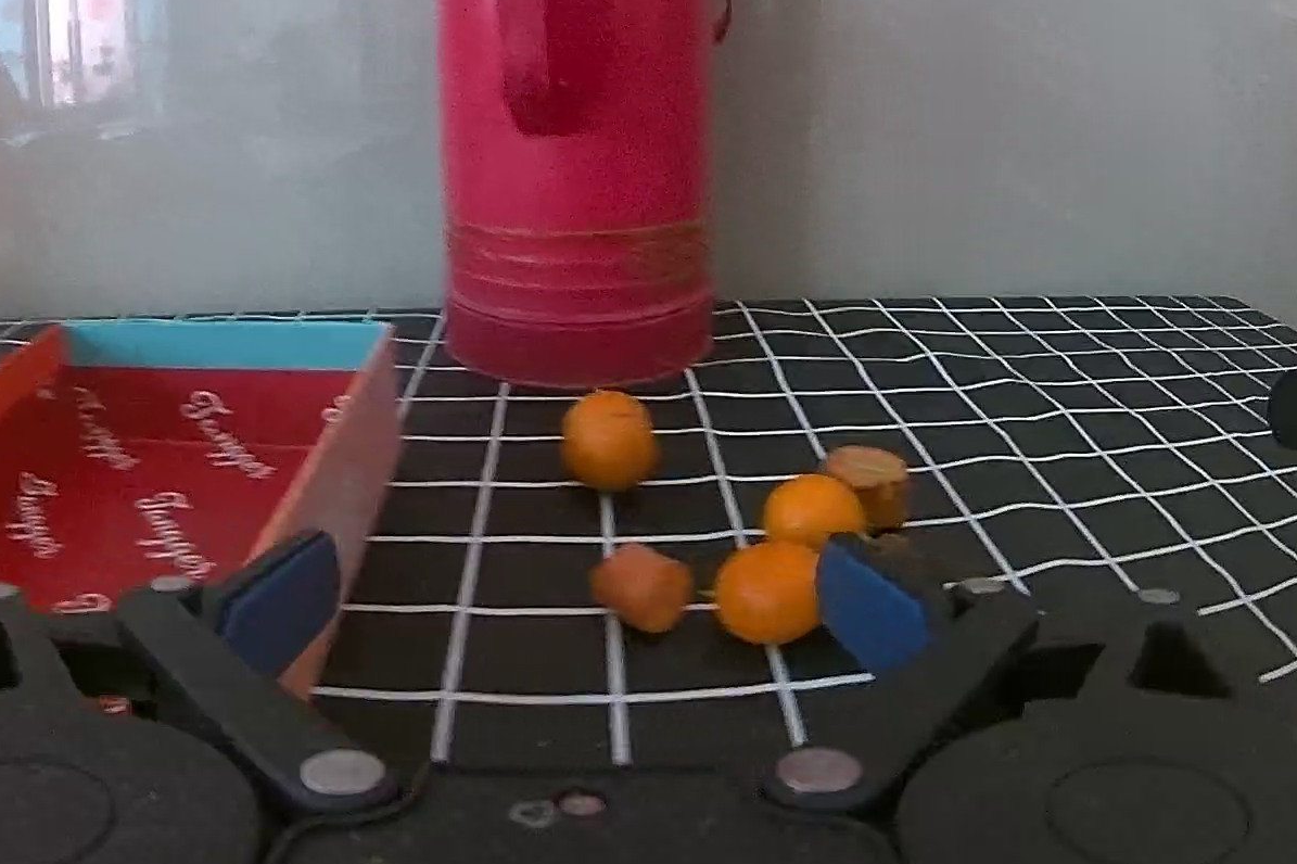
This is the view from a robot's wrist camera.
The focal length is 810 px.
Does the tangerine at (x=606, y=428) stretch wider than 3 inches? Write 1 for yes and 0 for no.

0

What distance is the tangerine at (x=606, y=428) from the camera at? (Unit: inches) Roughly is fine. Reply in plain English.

Its depth is about 11 inches.

